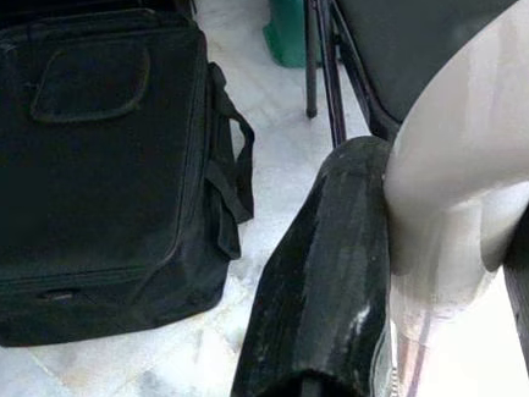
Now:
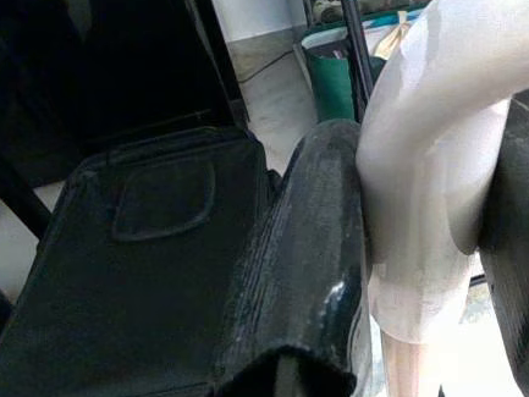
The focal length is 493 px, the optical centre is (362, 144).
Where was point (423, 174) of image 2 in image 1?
moved
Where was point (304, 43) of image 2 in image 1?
out of view
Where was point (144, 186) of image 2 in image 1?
[70, 65]
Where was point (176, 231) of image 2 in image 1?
[103, 116]
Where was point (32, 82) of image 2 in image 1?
out of view
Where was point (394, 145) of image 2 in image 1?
moved
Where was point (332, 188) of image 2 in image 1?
on the gripper
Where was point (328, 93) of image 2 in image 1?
out of view
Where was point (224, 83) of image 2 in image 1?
out of view
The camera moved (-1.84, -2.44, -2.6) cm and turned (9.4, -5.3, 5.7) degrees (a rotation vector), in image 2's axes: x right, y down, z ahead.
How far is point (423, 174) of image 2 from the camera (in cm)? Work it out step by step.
In image 1: it moved, so can't triangulate
Depth ≈ 6.7 cm
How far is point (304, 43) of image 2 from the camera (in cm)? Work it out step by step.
In image 1: out of view, so can't triangulate
Depth ≈ 117.4 cm
